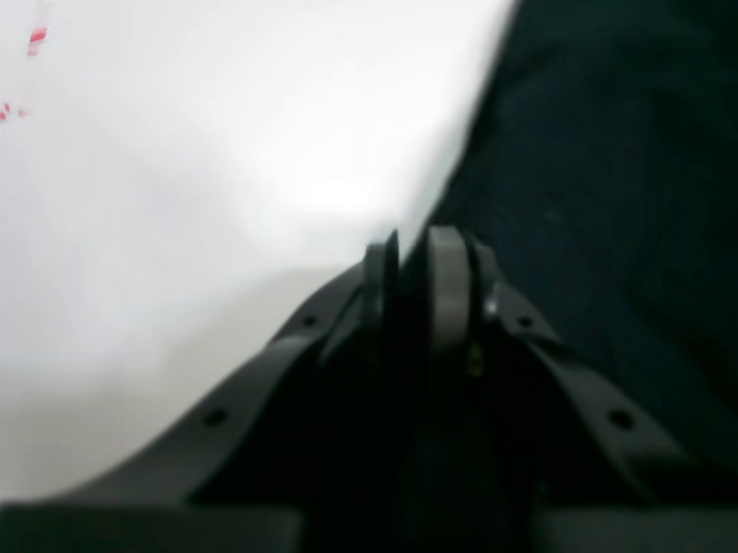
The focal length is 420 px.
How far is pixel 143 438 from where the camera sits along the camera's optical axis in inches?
6.18

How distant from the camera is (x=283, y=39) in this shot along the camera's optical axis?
0.555 feet

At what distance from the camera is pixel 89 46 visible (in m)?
0.199

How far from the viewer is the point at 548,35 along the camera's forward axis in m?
0.141

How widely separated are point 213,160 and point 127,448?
10.9 cm

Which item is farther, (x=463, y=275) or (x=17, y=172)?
(x=17, y=172)

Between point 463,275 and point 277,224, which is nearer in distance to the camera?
point 463,275

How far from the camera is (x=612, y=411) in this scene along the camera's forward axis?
0.059 meters

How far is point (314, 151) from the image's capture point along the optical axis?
0.156 metres

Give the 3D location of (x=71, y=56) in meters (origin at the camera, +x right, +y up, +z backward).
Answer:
(-0.129, 0.097, -0.201)

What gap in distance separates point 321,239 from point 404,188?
34mm

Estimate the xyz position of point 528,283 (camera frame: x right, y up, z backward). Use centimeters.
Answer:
(4.9, -0.2, -12.3)

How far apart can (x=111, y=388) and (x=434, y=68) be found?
0.541 ft

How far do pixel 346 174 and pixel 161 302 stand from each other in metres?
0.083

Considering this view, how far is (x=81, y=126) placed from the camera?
0.629 ft

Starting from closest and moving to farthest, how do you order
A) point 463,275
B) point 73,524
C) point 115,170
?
point 73,524 < point 463,275 < point 115,170

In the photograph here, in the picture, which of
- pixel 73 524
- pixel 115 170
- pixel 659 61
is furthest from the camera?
pixel 115 170

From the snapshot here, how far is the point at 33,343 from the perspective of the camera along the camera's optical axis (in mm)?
179

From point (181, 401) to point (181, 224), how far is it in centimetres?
6.5

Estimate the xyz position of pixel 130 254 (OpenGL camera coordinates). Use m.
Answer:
(-0.090, 0.008, -0.172)

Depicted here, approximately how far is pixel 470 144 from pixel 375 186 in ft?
0.117

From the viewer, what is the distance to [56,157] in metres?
0.193

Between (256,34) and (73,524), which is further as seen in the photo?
(256,34)
